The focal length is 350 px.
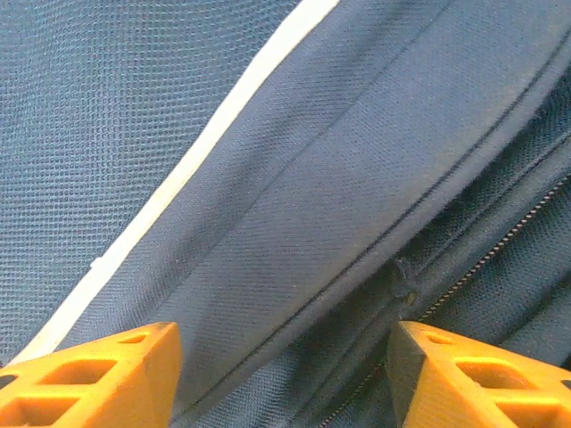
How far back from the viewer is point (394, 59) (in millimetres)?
86

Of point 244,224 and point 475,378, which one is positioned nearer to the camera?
point 475,378

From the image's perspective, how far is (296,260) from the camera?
0.293ft

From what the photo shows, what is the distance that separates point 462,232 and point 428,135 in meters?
0.027

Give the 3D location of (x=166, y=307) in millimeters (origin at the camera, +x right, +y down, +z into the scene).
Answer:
(-35, 29, 105)

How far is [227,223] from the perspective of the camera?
0.098 metres

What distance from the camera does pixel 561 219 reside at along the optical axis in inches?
3.66

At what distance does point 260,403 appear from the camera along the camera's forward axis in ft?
0.367

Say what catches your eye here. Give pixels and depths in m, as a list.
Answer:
- zipper (483, 263): 0.094 m

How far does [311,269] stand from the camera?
88mm

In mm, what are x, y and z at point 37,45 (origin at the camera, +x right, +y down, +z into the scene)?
(-72, -49, 102)

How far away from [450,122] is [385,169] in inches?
0.68

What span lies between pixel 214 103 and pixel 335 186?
1.66 inches

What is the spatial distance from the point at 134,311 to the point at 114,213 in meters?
0.031

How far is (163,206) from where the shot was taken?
0.104 m

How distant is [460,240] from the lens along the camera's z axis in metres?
0.089

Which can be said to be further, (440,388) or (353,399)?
(353,399)
